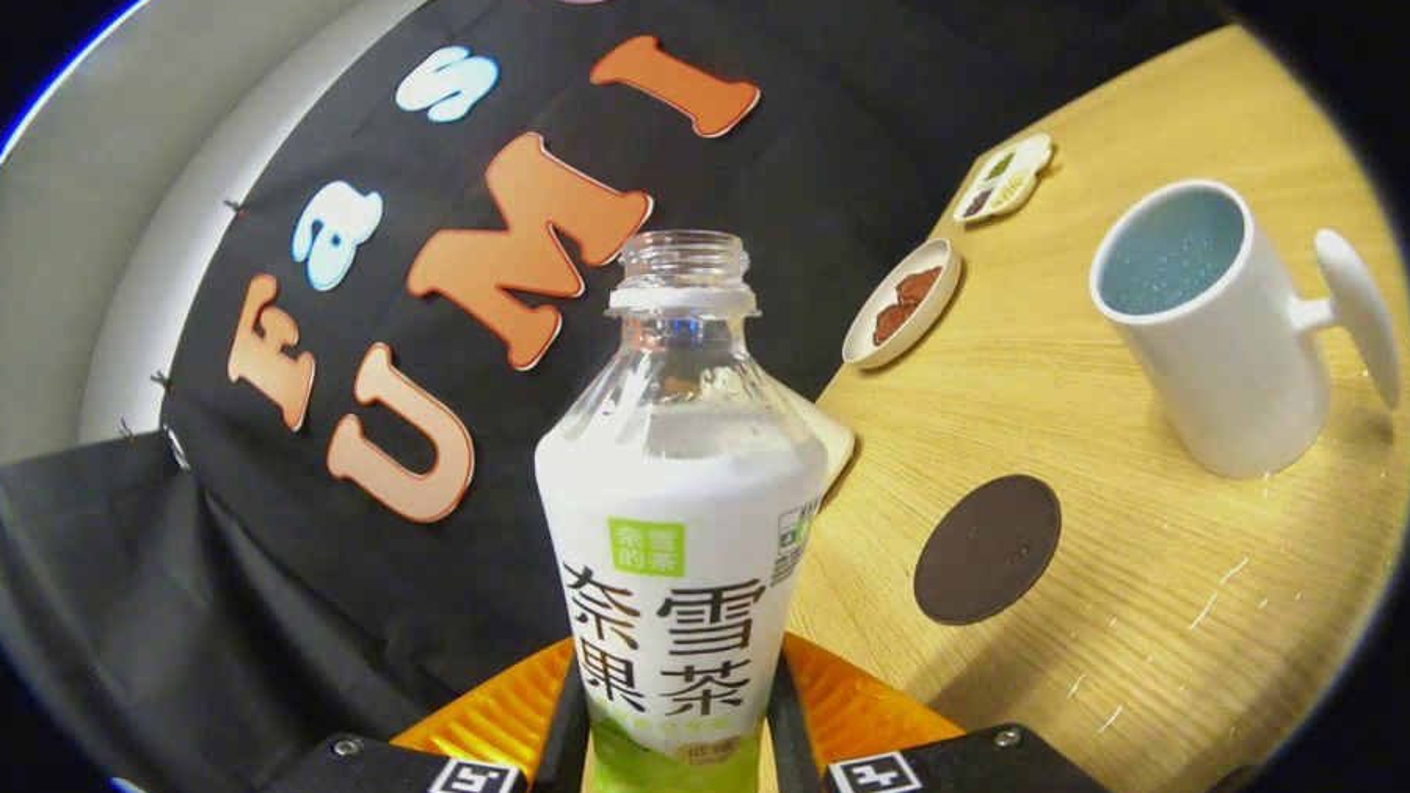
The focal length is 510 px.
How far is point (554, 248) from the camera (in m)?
0.710
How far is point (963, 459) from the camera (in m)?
0.328
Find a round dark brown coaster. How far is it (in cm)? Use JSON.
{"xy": [985, 549], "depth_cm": 25.0}
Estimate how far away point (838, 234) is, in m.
0.683
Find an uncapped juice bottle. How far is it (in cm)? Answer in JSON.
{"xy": [683, 510], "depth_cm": 8.4}
